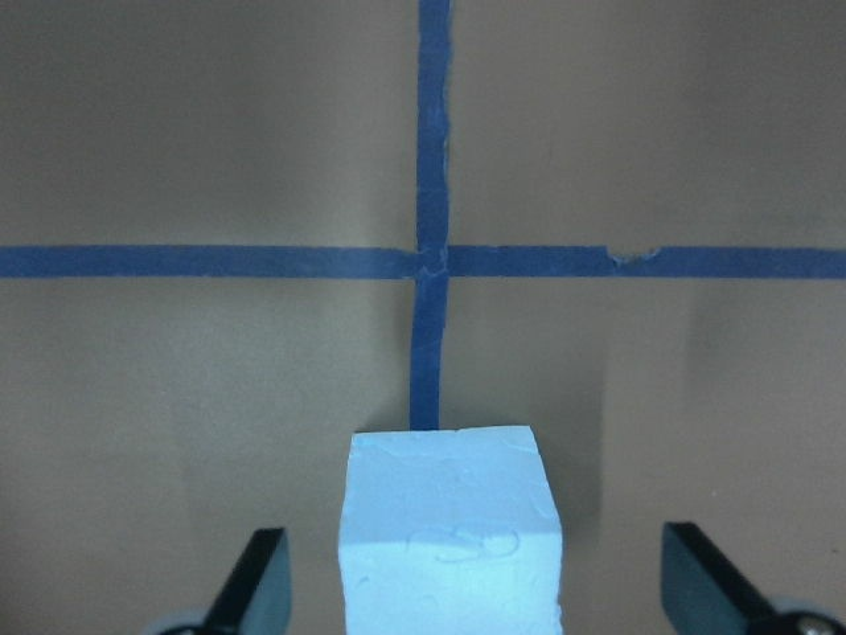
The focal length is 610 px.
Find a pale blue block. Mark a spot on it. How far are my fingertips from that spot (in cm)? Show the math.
Where the fingertips would meet: pixel (470, 539), depth ≈ 16.0 cm
Pale blue block: pixel (451, 545), depth ≈ 15.5 cm
Forward = object depth − fingertip depth = 15.5 − 16.0 = -0.5 cm
Right of the fingertips ≈ -0.5 cm
Down from the fingertips ≈ 0.0 cm
Total distance = √(forward² + right² + down²) = √((-0.5)² + (-0.5)² + 0.0²) = 0.7 cm
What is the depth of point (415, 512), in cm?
16.6
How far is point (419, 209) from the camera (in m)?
0.186
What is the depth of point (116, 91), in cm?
17.6
